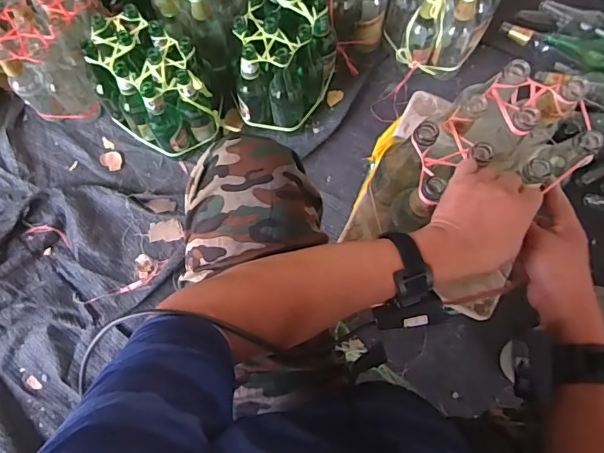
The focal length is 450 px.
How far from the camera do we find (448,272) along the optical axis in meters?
0.456

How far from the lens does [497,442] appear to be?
1.865 feet

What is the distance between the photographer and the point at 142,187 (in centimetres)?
101.9

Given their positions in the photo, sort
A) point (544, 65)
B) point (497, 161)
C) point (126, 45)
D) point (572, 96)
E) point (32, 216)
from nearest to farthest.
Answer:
point (572, 96)
point (497, 161)
point (126, 45)
point (32, 216)
point (544, 65)

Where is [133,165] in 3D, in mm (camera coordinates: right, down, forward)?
(-404, -146, 1037)

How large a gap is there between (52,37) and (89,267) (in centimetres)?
47.7

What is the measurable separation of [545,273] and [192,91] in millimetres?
648

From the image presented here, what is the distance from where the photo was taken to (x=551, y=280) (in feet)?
1.641

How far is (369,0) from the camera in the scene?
3.291ft

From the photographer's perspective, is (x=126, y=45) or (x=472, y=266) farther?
(x=126, y=45)

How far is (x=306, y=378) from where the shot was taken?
51.6 centimetres

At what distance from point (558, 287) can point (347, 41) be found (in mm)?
810

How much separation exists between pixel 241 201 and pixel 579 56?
37.79 inches

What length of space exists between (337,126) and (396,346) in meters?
0.513

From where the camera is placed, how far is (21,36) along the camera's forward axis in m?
0.813

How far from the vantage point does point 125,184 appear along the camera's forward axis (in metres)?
1.022

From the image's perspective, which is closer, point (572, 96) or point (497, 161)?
point (572, 96)

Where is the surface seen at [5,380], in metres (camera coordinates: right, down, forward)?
(-0.624, 0.322, 0.911)

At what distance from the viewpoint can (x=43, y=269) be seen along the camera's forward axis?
3.169 feet

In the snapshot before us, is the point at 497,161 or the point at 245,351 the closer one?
the point at 245,351

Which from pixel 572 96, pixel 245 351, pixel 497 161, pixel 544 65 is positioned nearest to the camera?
pixel 245 351

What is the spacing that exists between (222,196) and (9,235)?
0.737 meters

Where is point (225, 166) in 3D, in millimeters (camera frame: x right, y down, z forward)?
(-86, -67, 489)
